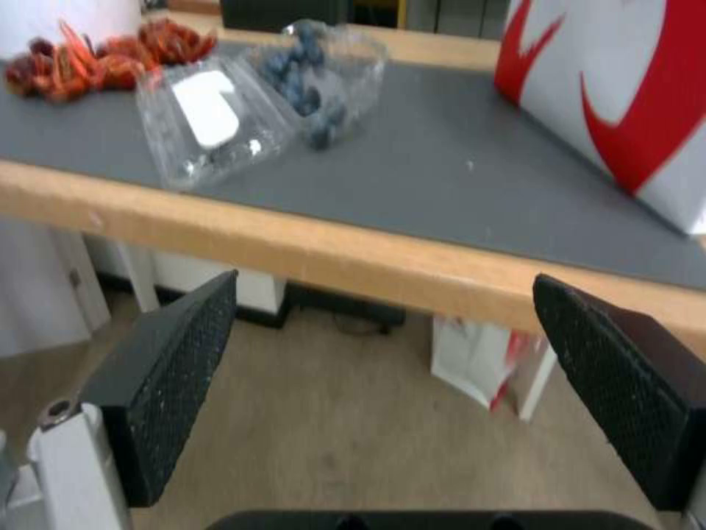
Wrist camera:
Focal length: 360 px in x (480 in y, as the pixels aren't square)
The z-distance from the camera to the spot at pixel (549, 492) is 923 millimetres.
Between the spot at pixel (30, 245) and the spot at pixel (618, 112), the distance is 1333 millimetres.
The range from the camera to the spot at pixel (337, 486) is 911 millimetres.
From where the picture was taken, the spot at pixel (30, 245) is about 998 millimetres away.
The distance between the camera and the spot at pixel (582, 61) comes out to 318 millimetres.
